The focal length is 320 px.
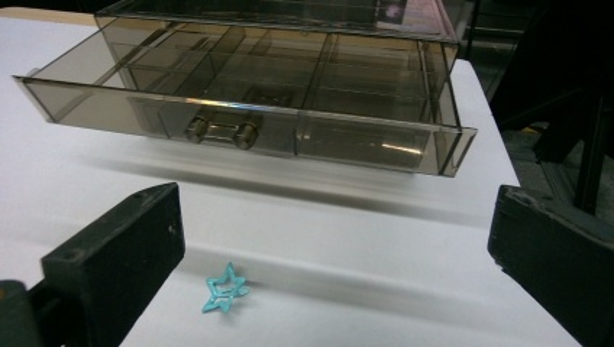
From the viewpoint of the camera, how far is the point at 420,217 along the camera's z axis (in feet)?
0.723

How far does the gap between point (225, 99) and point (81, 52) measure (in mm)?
89

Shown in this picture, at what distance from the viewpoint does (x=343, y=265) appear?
19.4 centimetres

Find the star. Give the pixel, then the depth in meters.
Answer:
(222, 289), 0.181 meters

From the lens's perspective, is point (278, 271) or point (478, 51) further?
point (478, 51)

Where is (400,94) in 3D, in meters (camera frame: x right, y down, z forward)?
(0.064, -0.053, 0.213)

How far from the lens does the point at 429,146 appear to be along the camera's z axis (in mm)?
145

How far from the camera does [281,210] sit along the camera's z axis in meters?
0.224

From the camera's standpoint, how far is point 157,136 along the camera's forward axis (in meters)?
0.174

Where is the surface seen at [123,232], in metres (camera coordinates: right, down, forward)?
(-0.038, 0.012, 0.066)

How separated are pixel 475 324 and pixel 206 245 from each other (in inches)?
6.46

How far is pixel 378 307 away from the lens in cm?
17.6

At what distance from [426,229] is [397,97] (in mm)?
91

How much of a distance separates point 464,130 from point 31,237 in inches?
10.50

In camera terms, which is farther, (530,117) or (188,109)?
(530,117)

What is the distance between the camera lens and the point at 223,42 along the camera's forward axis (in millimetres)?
210

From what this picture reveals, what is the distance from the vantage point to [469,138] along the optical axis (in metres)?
0.137
